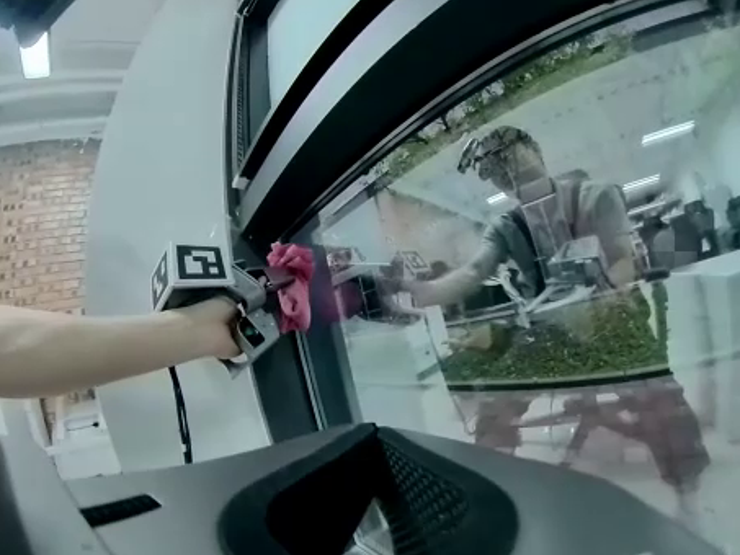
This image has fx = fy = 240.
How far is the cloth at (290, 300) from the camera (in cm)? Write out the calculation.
Physical span ≈ 12.7 cm
Endpoints: (290, 245), (290, 330)
Apparent span = 330 − 245 = 85 px
Distance = focal length × physical span / apparent span = 240 × 12.7 / 85 = 35.9 cm
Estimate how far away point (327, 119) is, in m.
0.223
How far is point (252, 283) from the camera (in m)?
0.260
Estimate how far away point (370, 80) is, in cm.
18.4
